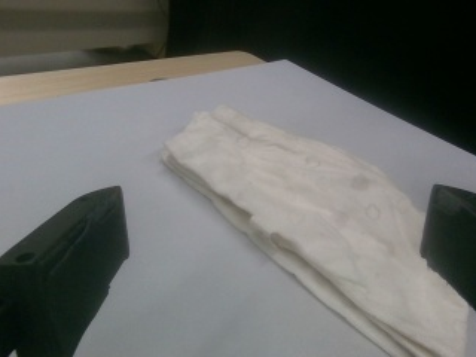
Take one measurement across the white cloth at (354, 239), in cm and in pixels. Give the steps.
Actual size ≈ 25.8 cm
Opposite edges: (208, 113), (465, 335)
Size in the image = √((465 − 208)² + (335 − 113)²) = 340 px
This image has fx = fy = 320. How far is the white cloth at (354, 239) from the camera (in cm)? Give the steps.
Distance from the camera = focal length × actual size ÷ size in the image = 320 × 25.8 ÷ 340 = 24.3 cm
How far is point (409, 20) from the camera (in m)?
0.652
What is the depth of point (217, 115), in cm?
30.6
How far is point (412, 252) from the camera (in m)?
0.250
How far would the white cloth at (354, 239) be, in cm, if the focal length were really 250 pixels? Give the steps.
Distance from the camera = focal length × actual size ÷ size in the image = 250 × 25.8 ÷ 340 = 19.0 cm
